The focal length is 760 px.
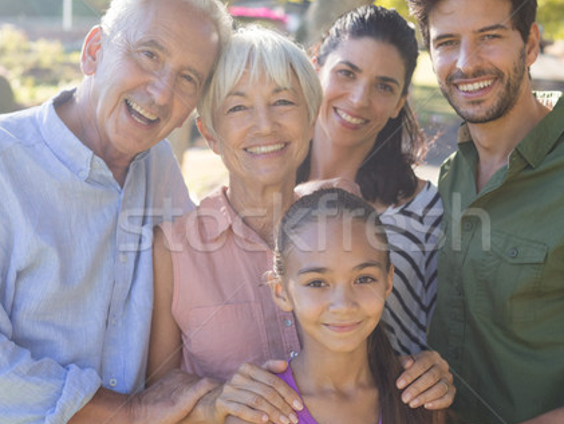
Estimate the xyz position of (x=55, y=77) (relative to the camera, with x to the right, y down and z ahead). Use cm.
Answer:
(-617, -367, 2091)

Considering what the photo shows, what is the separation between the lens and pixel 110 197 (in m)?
2.49

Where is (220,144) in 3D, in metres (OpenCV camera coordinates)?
(-0.22, -0.25, 2.77)

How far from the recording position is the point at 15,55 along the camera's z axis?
21.7 meters

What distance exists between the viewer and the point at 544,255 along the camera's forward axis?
234 centimetres

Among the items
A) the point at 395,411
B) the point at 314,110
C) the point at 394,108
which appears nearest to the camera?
the point at 395,411

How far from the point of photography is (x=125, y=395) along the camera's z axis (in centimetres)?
239

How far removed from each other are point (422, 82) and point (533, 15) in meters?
26.1

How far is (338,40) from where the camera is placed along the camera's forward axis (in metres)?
3.46

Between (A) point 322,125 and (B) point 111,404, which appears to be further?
(A) point 322,125

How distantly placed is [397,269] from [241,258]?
64 centimetres

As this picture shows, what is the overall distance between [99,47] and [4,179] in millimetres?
641

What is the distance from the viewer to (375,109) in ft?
11.1

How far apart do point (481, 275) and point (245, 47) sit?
3.71 feet

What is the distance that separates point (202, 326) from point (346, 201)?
2.05ft

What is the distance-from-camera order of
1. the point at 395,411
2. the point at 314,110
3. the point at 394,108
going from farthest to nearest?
the point at 394,108 → the point at 314,110 → the point at 395,411

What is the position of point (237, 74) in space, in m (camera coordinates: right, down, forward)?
(-0.15, -0.48, 2.64)

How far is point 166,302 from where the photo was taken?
252 cm

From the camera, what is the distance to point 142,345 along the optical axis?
2.43 m

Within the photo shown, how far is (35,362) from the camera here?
7.07 ft

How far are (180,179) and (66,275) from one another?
0.84m

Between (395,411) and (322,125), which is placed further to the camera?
(322,125)
